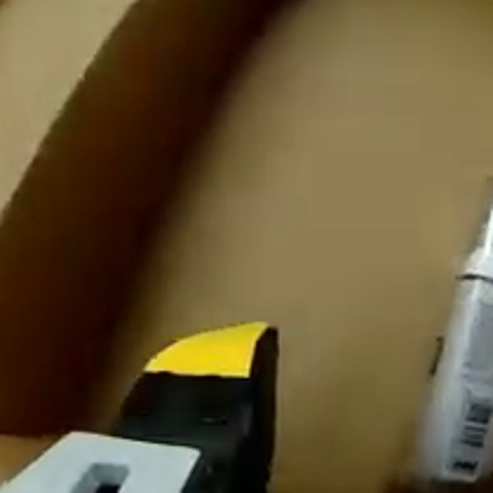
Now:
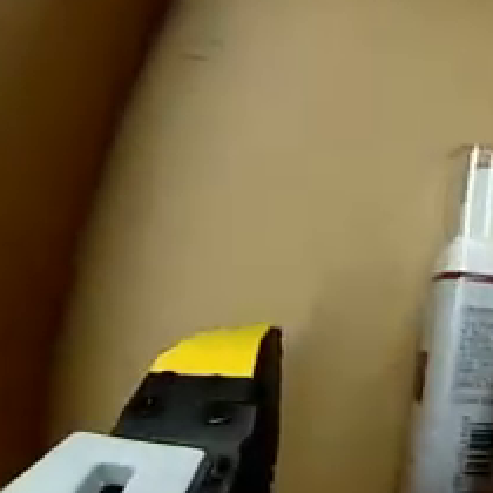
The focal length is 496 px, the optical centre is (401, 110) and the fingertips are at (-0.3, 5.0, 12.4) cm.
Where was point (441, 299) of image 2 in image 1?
[460, 295]
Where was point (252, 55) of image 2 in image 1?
[322, 86]
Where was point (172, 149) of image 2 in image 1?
[244, 160]
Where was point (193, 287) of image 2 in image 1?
[249, 275]
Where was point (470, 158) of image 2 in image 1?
out of view
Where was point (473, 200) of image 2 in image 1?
out of view
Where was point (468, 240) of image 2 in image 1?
[487, 251]
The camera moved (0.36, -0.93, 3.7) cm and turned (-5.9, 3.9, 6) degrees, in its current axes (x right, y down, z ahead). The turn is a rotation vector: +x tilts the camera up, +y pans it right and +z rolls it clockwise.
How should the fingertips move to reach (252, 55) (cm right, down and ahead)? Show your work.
In image 1: (322, 86)
Lens distortion: too large to triangulate
Estimated depth ≈ 17.7 cm
Right of the camera ≈ -5.5 cm
Down from the camera ≈ -2.1 cm
Offset = (right, down, depth) - fingertips = (-5.5, -2.1, 17.7) - (-0.3, 5.0, 12.4) = (-5.2, -7.1, 5.3) cm
Would closing now pinch that exact spot? no
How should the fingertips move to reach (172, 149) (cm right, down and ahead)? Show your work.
In image 1: (244, 160)
Lens distortion: too large to triangulate
Estimated depth ≈ 15.7 cm
Right of the camera ≈ -7.8 cm
Down from the camera ≈ 1.3 cm
Offset = (right, down, depth) - fingertips = (-7.8, 1.3, 15.7) - (-0.3, 5.0, 12.4) = (-7.5, -3.7, 3.3) cm
Would closing now pinch that exact spot? no
